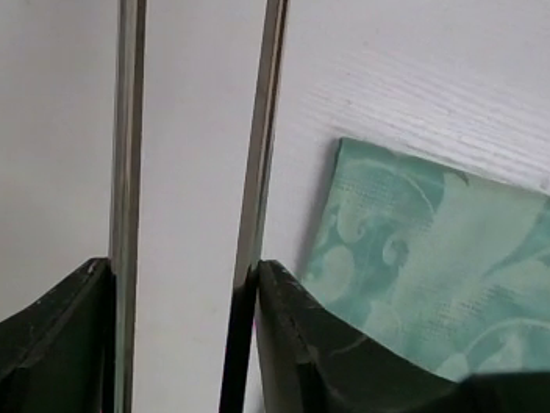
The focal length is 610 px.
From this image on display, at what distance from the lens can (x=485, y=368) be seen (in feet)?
1.018

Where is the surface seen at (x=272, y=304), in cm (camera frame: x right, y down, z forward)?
(-0.1, 1.8, 11.2)

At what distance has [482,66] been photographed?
30.6 centimetres

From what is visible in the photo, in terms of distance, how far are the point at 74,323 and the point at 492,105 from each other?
257 mm

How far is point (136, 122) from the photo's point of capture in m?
0.288

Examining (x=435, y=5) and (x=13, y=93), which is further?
(x=435, y=5)

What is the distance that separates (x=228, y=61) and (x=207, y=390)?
0.159 metres

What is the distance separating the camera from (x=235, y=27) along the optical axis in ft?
0.956

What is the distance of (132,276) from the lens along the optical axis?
0.951 feet

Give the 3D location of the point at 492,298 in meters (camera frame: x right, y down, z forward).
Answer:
(0.103, 0.044, 0.305)

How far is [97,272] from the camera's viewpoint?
0.129m

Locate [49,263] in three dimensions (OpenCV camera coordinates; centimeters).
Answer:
(-10.9, 2.8, 28.5)

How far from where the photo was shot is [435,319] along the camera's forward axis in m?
0.303

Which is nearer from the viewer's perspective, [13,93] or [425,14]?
[13,93]

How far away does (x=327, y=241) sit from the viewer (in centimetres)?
29.3

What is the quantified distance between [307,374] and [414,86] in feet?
0.802

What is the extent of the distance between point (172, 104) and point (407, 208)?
12.1 cm

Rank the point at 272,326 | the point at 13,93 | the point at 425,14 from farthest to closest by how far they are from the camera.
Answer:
the point at 425,14
the point at 13,93
the point at 272,326

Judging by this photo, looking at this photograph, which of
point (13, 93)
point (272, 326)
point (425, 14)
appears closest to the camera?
point (272, 326)

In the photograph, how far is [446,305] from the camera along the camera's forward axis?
0.993 feet

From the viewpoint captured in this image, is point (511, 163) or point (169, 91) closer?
point (169, 91)

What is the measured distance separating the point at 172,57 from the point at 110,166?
0.060m

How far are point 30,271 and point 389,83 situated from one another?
19.5 centimetres
